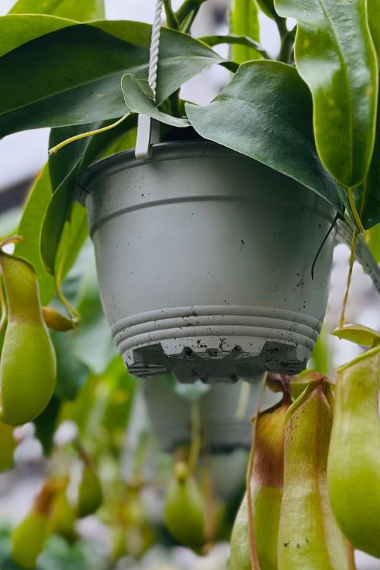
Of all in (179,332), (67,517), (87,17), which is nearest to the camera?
(179,332)

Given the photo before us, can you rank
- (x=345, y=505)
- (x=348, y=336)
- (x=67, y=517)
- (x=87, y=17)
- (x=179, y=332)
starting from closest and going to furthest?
(x=345, y=505) → (x=348, y=336) → (x=179, y=332) → (x=87, y=17) → (x=67, y=517)

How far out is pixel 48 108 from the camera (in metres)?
0.62

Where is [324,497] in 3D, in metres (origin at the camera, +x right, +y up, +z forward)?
(0.07, -0.11, 0.47)

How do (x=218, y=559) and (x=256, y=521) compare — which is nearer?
(x=256, y=521)

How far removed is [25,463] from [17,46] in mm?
4557

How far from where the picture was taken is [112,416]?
5.06 feet

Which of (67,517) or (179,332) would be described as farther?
(67,517)

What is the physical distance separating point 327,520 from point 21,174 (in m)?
2.10

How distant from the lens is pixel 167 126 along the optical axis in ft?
2.03

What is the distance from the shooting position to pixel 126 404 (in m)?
1.52

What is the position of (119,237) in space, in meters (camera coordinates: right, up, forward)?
(-0.05, 0.03, 0.62)

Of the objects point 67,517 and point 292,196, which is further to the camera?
point 67,517

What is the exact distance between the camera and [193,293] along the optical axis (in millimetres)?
583

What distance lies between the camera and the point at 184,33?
667 mm

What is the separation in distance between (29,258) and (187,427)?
53 centimetres

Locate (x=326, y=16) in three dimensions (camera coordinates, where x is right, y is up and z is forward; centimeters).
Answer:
(8, 16, 51)

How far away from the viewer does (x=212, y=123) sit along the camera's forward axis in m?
0.55

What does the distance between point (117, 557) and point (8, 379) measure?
1165mm

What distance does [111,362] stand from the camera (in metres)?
1.22

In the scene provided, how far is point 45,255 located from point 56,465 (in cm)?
100

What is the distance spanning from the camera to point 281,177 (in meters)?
0.59

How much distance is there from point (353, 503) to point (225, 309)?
0.19 m
